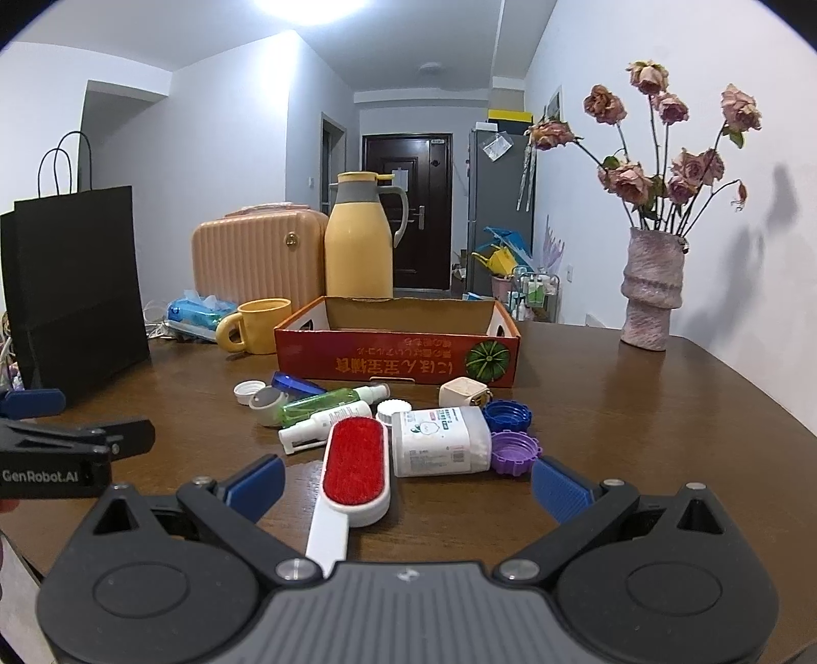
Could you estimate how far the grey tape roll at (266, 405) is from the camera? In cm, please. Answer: 41.0 cm
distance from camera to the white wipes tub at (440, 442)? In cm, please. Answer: 30.6 cm
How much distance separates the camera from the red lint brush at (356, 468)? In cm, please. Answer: 28.8 cm
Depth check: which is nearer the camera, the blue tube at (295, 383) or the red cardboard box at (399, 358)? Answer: the blue tube
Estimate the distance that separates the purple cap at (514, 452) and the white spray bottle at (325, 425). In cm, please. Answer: 18.1 cm
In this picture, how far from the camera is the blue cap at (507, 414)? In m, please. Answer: 0.402 m
